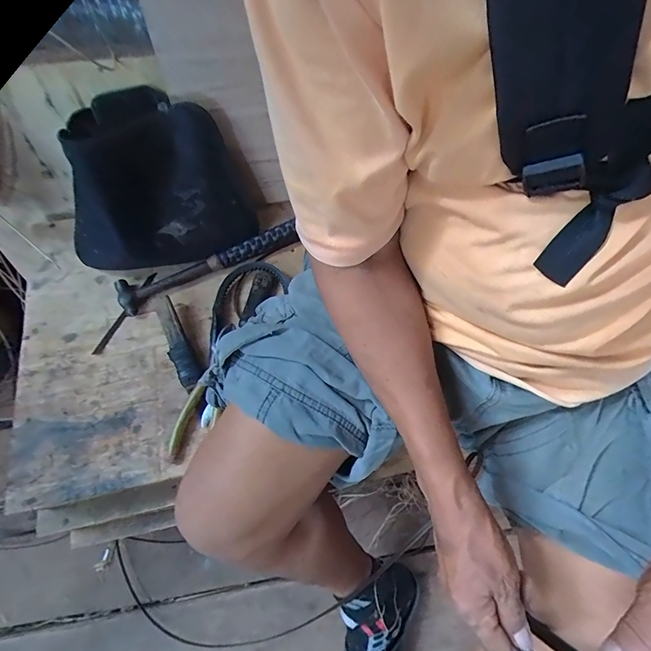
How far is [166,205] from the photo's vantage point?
1.535 feet

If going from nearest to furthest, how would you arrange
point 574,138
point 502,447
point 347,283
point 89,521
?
point 574,138, point 347,283, point 502,447, point 89,521

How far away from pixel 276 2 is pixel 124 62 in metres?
0.390

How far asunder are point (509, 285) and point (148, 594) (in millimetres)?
753

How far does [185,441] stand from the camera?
432mm

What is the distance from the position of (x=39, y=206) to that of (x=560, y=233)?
2.174ft

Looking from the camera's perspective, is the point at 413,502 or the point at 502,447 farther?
the point at 413,502

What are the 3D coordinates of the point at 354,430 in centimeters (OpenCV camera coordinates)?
(2.8, 10.1, 35.6)

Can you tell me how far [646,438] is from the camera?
0.339m

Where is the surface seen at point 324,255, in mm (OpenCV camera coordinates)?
(-1, -53, 283)

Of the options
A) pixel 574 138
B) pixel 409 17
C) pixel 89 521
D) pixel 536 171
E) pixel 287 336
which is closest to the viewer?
pixel 409 17

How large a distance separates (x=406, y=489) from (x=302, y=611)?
26.8 cm

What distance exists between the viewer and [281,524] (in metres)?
0.353

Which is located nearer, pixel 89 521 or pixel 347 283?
pixel 347 283

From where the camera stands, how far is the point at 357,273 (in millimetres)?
290

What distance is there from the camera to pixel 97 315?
49.7 centimetres

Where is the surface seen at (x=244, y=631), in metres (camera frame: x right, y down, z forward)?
(-0.133, 0.500, 0.608)

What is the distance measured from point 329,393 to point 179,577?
55.2 cm

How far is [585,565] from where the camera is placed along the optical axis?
14.07 inches

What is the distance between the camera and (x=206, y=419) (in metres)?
0.439

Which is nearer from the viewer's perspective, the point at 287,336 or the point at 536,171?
the point at 536,171

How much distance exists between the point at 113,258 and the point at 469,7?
1.517ft

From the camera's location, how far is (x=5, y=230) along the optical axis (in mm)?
571
